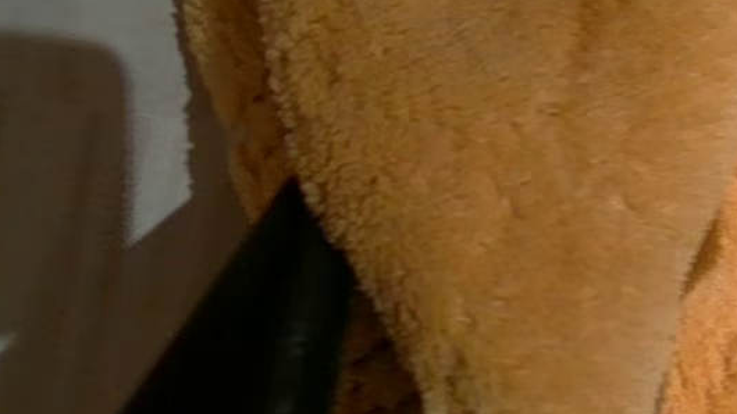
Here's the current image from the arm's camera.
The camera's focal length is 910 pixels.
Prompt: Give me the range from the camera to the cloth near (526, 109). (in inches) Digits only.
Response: 4.0

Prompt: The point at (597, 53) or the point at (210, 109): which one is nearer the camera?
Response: point at (597, 53)

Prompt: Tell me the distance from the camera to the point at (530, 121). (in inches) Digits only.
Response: 4.0

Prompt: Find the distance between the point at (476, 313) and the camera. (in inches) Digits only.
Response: 3.8

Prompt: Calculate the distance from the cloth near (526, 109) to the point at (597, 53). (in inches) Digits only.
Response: 0.4

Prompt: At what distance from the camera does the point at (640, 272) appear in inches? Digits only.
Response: 3.9

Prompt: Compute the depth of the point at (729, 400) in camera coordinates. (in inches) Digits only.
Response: 5.7

